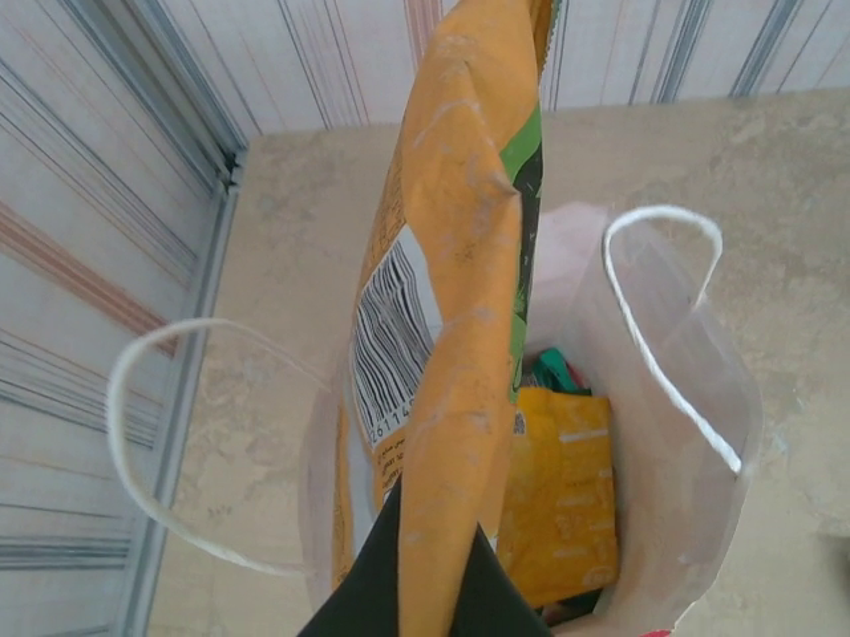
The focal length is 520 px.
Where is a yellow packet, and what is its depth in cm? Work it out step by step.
Location: (555, 550)
Opposite edges: (557, 393), (557, 600)
Size in pixels = 600 - 393 = 207 px
Actual size: about 13.6 cm
Depth = focal length * actual size / size in pixels = 520 * 13.6 / 207 = 34.2 cm
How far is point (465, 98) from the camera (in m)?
0.101
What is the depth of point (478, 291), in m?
0.085
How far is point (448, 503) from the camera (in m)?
0.069
